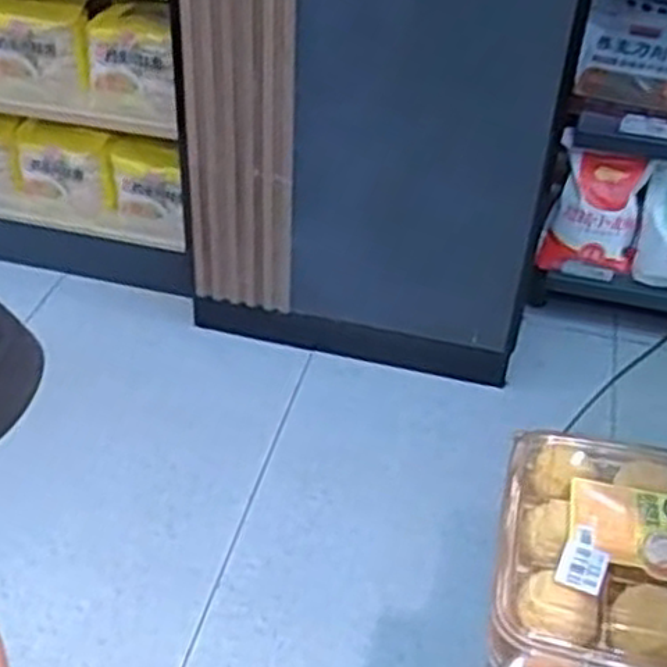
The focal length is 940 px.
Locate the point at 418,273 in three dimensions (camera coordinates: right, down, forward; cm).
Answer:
(16.3, -11.6, 179.9)

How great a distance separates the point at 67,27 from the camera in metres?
1.684

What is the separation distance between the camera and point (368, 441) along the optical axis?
1.709 m

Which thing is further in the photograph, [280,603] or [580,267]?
[580,267]

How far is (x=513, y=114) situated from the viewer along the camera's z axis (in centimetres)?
161.0

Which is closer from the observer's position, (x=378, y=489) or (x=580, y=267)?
(x=378, y=489)

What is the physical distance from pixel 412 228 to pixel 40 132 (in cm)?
75.5

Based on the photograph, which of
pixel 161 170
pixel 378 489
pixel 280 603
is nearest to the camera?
pixel 280 603

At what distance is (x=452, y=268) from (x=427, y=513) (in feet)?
1.542

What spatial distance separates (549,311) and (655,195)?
30.8cm

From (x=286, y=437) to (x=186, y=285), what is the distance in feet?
1.339

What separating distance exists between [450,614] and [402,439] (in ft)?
1.278

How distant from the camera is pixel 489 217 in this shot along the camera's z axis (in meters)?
1.717

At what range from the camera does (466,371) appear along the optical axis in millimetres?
1781

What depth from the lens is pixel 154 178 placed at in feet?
5.991

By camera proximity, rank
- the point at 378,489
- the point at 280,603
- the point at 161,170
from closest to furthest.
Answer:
the point at 280,603 < the point at 378,489 < the point at 161,170

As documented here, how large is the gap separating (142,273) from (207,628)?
794 millimetres

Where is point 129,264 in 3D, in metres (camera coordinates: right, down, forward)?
(-0.421, -0.142, 1.929)

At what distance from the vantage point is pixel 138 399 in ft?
5.717

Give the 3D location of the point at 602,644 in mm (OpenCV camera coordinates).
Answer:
(179, 207, 637)

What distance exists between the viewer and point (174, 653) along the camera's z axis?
54.10 inches

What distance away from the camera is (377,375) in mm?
1820
